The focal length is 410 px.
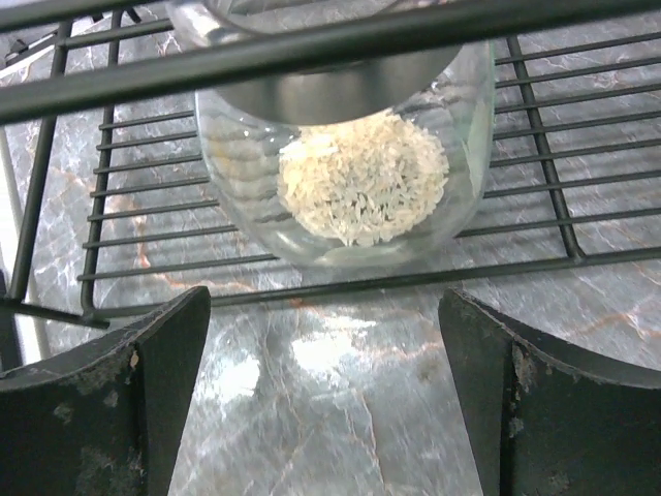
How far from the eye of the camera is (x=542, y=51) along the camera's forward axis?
0.664ft

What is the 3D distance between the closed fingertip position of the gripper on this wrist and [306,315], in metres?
0.035

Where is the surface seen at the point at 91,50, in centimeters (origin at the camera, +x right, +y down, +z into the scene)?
(-15.1, -12.6, 25.4)

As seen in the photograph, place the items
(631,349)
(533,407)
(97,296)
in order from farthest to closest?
1. (97,296)
2. (631,349)
3. (533,407)

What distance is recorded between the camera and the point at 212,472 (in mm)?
168

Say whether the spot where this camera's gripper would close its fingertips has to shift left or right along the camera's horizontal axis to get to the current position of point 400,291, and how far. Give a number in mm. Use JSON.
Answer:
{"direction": "right", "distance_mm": 34}

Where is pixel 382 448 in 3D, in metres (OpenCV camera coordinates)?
(0.022, 0.080, 0.160)

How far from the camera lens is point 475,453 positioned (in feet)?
0.381

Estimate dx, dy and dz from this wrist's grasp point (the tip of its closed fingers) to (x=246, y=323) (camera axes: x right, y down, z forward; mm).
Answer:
(-35, 16, 36)

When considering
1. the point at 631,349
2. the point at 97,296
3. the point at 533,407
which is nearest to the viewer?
the point at 533,407

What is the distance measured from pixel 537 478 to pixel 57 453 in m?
0.091

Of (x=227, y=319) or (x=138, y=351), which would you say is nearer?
(x=138, y=351)

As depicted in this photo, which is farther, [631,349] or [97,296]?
[97,296]

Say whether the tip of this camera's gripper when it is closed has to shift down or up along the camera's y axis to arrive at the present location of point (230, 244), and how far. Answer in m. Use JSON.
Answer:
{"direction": "up", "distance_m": 0.020}

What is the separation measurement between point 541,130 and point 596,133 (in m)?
0.026

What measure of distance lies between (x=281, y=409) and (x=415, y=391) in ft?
0.187

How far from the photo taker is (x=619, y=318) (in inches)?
6.34

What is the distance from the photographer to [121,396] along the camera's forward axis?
8.6 cm

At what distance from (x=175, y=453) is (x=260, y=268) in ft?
0.300

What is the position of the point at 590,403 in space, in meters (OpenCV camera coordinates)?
(0.043, 0.025, 0.065)

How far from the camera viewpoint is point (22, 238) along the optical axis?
154 mm

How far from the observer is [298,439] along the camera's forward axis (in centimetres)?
16.6

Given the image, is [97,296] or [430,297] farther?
[97,296]

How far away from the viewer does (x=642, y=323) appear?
159 mm

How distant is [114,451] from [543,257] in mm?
168

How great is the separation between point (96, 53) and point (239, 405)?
9.16 inches

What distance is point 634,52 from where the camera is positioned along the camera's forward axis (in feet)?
0.635
